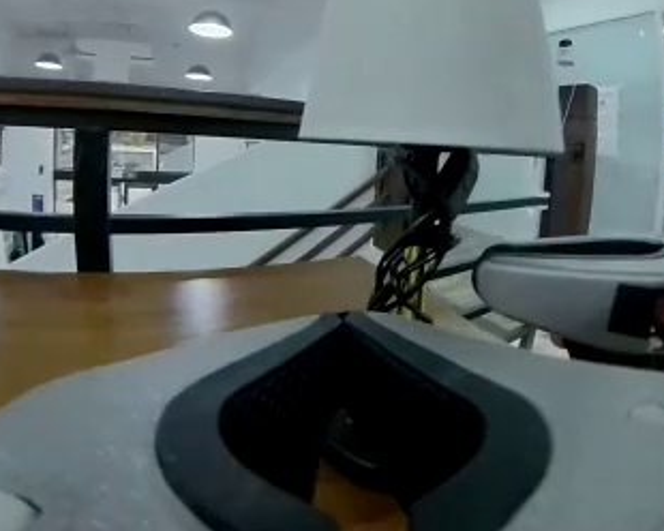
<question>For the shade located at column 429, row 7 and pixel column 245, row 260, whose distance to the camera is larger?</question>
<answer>pixel column 245, row 260</answer>
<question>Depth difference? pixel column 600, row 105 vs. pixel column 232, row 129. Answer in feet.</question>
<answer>5.6</answer>
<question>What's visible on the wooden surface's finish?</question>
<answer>It has a glossy finish with a pale patch of reflected light.</answer>
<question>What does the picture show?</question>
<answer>A wide-angle indoor view over a grey and black device on a brown wooden surface, with a white tapered object, bundled black cables, a dark railing and ceiling lamps beyond.</answer>
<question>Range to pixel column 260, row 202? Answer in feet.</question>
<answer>7.3</answer>
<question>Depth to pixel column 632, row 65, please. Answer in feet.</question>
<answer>6.0</answer>
